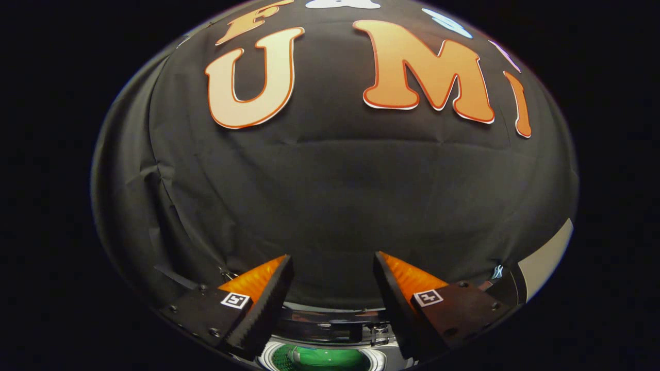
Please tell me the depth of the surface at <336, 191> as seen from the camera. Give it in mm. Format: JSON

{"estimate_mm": 391}

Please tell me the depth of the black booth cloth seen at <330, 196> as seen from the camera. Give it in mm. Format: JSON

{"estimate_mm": 399}

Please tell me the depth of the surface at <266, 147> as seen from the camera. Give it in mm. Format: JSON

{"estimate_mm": 356}

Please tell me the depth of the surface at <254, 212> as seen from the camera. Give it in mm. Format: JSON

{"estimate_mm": 463}

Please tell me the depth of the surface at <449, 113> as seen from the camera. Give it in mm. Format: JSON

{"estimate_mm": 269}

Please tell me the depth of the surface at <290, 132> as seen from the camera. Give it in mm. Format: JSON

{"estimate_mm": 333}

